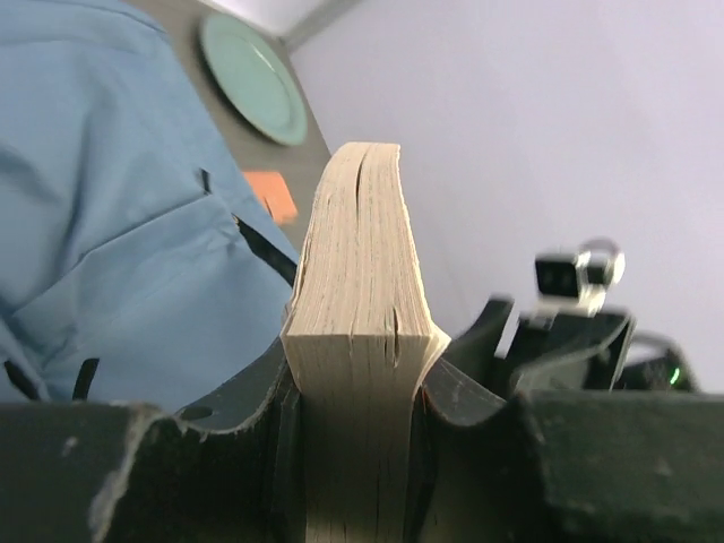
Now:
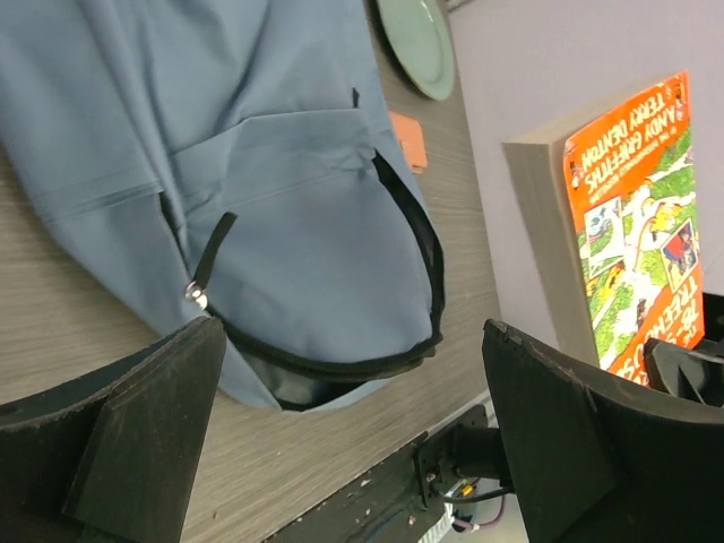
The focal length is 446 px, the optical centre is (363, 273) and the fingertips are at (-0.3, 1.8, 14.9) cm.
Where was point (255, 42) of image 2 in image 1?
[78, 171]
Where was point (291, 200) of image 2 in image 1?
[161, 304]
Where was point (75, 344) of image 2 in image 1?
out of view
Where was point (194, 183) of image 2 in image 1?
[43, 334]
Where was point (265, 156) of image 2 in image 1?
[118, 275]
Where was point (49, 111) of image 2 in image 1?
out of view
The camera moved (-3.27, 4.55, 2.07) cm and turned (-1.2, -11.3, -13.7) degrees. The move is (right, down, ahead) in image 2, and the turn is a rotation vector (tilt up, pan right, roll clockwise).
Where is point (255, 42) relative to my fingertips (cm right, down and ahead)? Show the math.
In image 1: (78, 171)
Lens distortion: small
With the camera's turn undone = (78, 171) rotated by (1.2, 11.3, 13.7) degrees = (217, 122)
Parallax in y = 122 - 42 = 80 px
Pixels from centre = 122 - 273 = -151 px
Depth = (focal length * move down - pixels from centre * move ahead) / parallax = (446 * 4.55 - (-151) * 2.07) / 80 = (2029.3 - (-312.57)) / 80 = 2341.87 / 80 = 29.3 cm
Right of the camera: about -7.2 cm
Down from the camera: about -15.4 cm
Offset = (right, down, depth) - fingertips = (-7.2, -15.4, 29.3) - (-0.3, 1.8, 14.9) = (-6.9, -17.2, 14.4) cm
Would the fingertips close on that exact spot? no
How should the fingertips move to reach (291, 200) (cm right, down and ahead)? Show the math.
In image 1: (161, 304)
Lens distortion: small
With the camera's turn undone = (161, 304) rotated by (1.2, 11.3, 13.7) degrees = (258, 258)
Parallax in y = 258 - 200 = 58 px
Pixels from centre = 258 - 273 = -15 px
Depth = (focal length * move down - pixels from centre * move ahead) / parallax = (446 * 4.55 - (-15) * 2.07) / 58 = (2029.3 - (-31.05)) / 58 = 2060.35 / 58 = 35.5 cm
Right of the camera = (x - centre x) * depth / focal length = (291 - 363) * 35.5 / 446 = -5.7 cm
Down from the camera = (y - centre y) * depth / focal length = (200 - 273) * 35.5 / 446 = -5.8 cm
Offset = (right, down, depth) - fingertips = (-5.7, -5.8, 35.5) - (-0.3, 1.8, 14.9) = (-5.4, -7.6, 20.6) cm
Would the fingertips close on that exact spot? no
